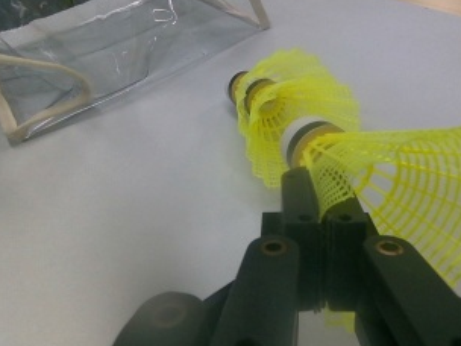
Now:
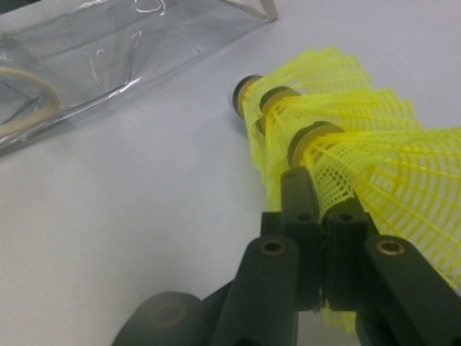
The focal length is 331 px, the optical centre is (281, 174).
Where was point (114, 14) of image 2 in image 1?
[131, 22]
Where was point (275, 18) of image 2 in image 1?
[267, 27]
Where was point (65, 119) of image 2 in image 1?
[94, 106]
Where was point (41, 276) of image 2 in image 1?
[81, 217]
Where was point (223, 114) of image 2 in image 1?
[221, 103]
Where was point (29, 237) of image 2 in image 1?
[70, 191]
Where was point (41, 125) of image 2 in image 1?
[75, 110]
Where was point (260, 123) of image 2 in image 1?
[247, 105]
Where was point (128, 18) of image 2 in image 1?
[143, 26]
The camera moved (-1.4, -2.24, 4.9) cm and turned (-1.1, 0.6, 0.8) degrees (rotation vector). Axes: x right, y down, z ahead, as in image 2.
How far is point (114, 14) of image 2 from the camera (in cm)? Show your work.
Match in image 1: (131, 22)
Lens distortion: small
Without the rotation = (131, 22) rotated by (1.1, -0.6, -0.8) degrees = (123, 16)
Shift in x = 123 − 114 = 9 px, too small to triangulate
Depth ≈ 33.2 cm
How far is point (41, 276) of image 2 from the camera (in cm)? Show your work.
Match in image 1: (81, 217)
Lens distortion: small
Without the rotation = (81, 217) rotated by (1.1, -0.6, -0.8) degrees = (77, 214)
Shift in y = 214 − 276 = -62 px
Pixels from centre = 214 − 174 = 40 px
Depth = (focal length × move down − pixels from centre × move ahead) ÷ shift = (331 × (-2.24) − 40 × 4.9) ÷ (-62) = (-741.44 − 196) ÷ (-62) = -937.44 ÷ (-62) = 15.1 cm
